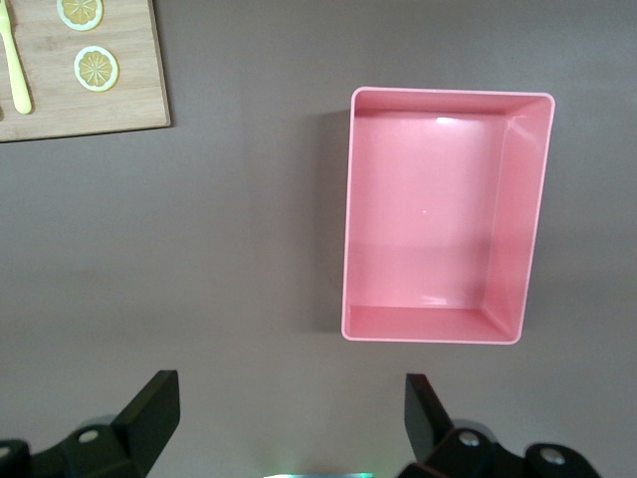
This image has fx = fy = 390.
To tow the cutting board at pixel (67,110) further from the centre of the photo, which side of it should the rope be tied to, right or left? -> left
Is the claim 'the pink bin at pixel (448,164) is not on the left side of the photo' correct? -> yes
